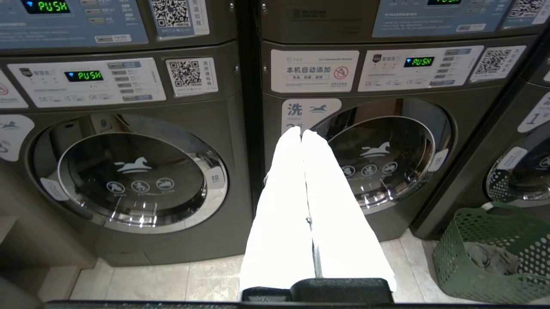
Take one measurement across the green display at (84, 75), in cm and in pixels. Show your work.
Actual size ≈ 7.1 cm
Endpoints: (66, 76), (101, 75)
Apparent size = sqrt((101 - 66)^2 + (76 - 75)^2) = 35 px
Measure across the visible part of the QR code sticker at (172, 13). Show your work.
Actual size ≈ 6.2 cm
Endpoints: (154, 13), (188, 13)
Apparent size = 188 - 154 = 34 px
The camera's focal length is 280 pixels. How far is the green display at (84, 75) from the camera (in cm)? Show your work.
Depth = focal length * actual size / apparent size = 280 * 7.1 / 35 = 56.8 cm
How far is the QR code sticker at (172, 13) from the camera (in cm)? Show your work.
Depth = focal length * actual size / apparent size = 280 * 6.2 / 34 = 51.1 cm
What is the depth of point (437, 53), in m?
0.641
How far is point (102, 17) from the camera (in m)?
0.516
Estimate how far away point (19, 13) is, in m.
0.499
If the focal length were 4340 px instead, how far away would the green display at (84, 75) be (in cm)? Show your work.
Depth = focal length * actual size / apparent size = 4340 * 7.1 / 35 = 880.4 cm
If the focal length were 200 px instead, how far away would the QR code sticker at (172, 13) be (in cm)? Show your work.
Depth = focal length * actual size / apparent size = 200 * 6.2 / 34 = 36.5 cm
